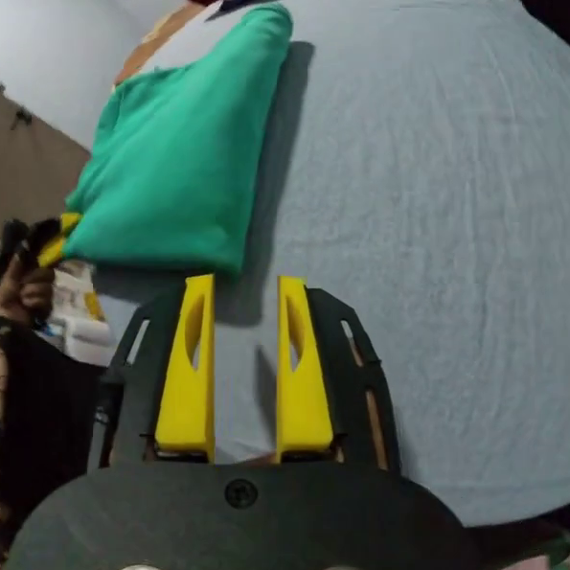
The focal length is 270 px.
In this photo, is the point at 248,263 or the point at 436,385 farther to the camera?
the point at 248,263

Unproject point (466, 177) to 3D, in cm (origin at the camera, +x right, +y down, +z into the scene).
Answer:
(14.5, -8.4, 17.8)

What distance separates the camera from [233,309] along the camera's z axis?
22.4 centimetres

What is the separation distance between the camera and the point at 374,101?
0.230m

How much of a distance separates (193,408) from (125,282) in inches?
11.53

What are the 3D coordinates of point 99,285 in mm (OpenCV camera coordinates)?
(-265, 0, 325)

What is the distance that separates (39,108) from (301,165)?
2621 millimetres

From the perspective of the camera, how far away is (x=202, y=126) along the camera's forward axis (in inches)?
8.78

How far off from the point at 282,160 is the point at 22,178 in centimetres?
199.6

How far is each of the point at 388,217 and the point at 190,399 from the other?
0.186 meters

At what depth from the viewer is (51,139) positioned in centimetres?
117.6

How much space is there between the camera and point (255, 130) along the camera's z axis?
240 mm

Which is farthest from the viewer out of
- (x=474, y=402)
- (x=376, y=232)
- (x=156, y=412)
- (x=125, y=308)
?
(x=125, y=308)

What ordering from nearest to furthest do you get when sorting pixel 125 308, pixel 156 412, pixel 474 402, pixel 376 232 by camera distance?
pixel 156 412, pixel 474 402, pixel 376 232, pixel 125 308

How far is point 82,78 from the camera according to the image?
1.550m

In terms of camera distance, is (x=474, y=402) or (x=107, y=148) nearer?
(x=474, y=402)

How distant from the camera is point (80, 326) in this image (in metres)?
1.013

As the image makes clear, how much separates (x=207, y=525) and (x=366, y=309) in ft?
0.543

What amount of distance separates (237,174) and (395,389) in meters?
0.211

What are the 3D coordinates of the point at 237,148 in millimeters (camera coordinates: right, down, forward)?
(-41, -127, 227)

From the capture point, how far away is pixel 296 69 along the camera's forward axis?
0.289 metres

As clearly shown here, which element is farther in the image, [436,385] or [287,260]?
[287,260]

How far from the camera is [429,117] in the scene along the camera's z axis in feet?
0.665
